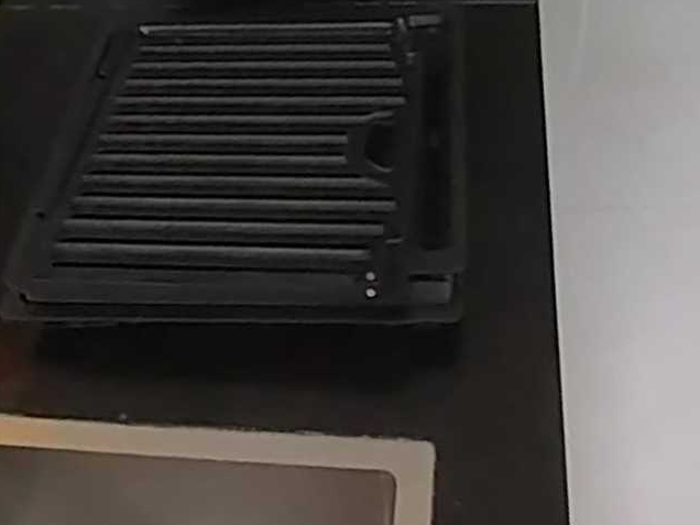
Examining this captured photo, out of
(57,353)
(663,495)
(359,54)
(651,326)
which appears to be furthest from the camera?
(651,326)

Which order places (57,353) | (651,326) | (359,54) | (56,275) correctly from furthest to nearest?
(651,326), (359,54), (57,353), (56,275)

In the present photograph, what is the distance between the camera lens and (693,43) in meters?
2.353

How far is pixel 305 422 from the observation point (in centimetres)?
66.9

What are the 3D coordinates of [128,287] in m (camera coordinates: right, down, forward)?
(-0.158, 0.018, 0.600)

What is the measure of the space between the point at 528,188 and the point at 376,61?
175 millimetres

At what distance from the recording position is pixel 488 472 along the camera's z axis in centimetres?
53.0

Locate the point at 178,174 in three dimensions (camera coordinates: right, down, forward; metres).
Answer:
(-0.133, -0.069, 0.658)

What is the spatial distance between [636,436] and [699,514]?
5.86 inches

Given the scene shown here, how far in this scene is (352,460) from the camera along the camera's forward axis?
1.819ft

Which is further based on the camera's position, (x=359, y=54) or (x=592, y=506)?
(x=592, y=506)

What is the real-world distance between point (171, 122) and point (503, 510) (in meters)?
0.398

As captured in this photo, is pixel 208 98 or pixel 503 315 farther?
pixel 208 98

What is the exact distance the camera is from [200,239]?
61.6 cm

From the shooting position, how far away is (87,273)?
0.597m

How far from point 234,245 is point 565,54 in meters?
2.219

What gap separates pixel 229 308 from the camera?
1.987 feet

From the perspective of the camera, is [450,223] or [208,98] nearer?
[450,223]

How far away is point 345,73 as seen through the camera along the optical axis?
722 mm

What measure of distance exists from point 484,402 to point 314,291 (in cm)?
14.0

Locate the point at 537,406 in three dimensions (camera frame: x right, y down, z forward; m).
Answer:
(0.124, 0.095, 0.558)

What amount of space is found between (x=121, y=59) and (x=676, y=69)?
2.060m

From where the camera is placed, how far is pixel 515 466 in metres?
0.530
